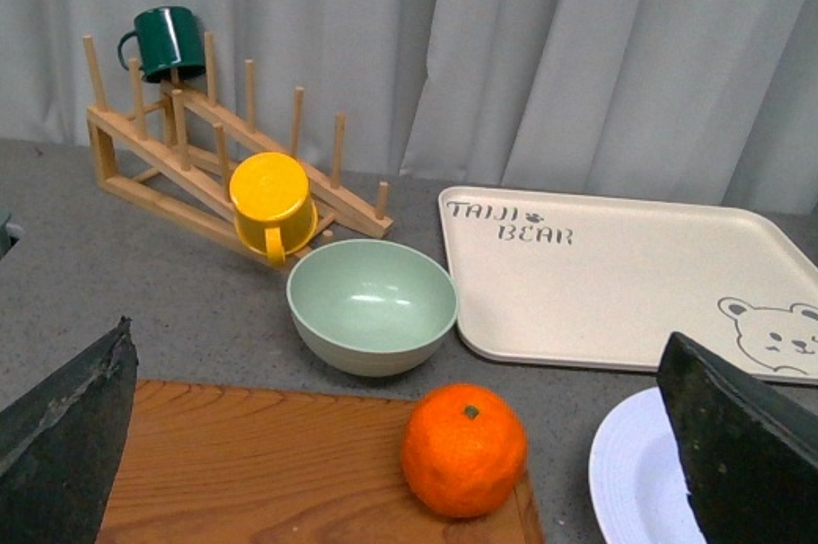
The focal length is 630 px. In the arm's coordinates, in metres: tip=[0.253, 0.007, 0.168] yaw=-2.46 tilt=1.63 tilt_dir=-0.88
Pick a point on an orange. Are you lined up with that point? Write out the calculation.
Orange: pixel (461, 450)
Where the gripper would land if lowered straight down: below the picture
Gap right in the picture ≈ 0.070 m
Gap up in the picture ≈ 0.184 m
Picture right, in the arm's axes = (cos(yaw), sin(yaw)) = (cos(-2.46), sin(-2.46)) = (-0.777, -0.630)
Picture up, in the arm's axes = (-sin(yaw), cos(yaw)) = (0.630, -0.777)
Move = gap right × picture right + gap up × picture up = 0.070 × (-0.777, -0.630) + 0.184 × (0.630, -0.777) = (0.062, -0.187) m
New position = tip + move = (0.253, 0.007) + (0.062, -0.187) = (0.315, -0.180) m
Distance to move = √(0.062² + (-0.187)²) = 0.197 m
Lined up (within 0.02 m)? 0.197 ≥ 0.02, so no
